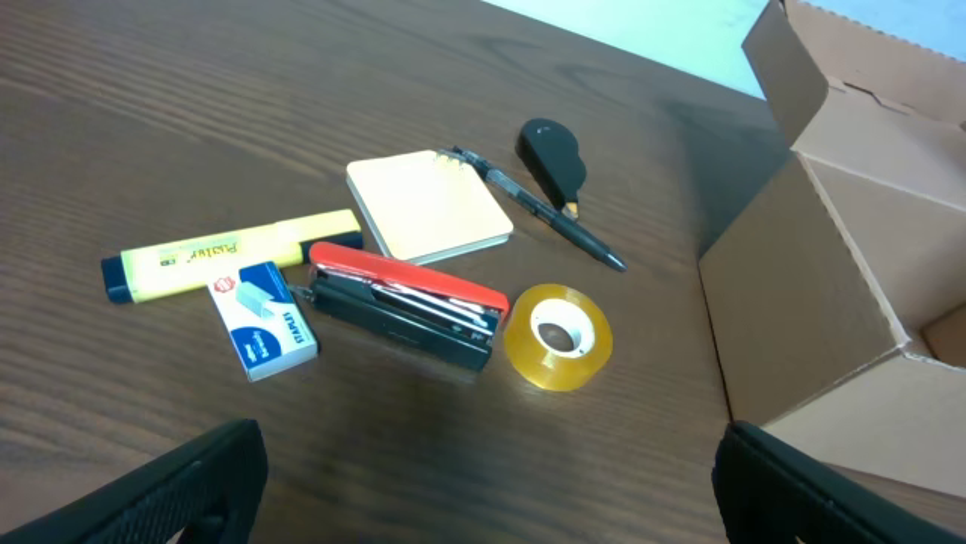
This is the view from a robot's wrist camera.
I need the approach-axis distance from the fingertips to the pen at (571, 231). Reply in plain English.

Close to 23.1 centimetres.

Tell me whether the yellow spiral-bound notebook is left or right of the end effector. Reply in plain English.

For the yellow spiral-bound notebook, it's left.

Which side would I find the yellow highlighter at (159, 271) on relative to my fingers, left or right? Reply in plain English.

Left, judging by the image.

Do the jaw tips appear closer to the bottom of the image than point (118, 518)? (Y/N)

N.

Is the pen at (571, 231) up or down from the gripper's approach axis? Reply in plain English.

It's down.

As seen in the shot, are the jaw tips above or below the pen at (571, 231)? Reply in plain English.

The jaw tips appear below the pen at (571, 231) in the shot.

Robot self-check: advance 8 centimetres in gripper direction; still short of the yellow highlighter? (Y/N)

Y

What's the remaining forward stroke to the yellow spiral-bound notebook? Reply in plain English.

20.8 centimetres in the pointing direction.

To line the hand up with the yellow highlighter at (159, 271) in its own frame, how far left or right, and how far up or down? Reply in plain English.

You'd move 14.9 centimetres left and 2.5 centimetres down.

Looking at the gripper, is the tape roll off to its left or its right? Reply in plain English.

Right, as far as I can tell.

